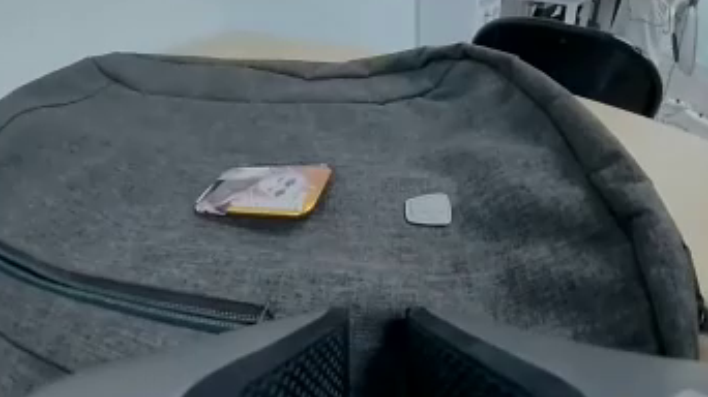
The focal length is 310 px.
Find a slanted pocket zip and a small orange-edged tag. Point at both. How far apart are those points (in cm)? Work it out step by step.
Slanted pocket zip: at (102, 286), depth ≈ 8.5 cm
Small orange-edged tag: at (268, 193), depth ≈ 14.3 cm
Offset in the image plane ≈ 5.4 cm
Depth offset = 14.3 − 8.5 = 5.8 cm
Distance = √(offset in the image plane² + depth offset²) = √(5.4² + 5.8²) = 7.9 cm
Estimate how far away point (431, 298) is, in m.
0.094
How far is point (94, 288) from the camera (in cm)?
8.4
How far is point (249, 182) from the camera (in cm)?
14.8
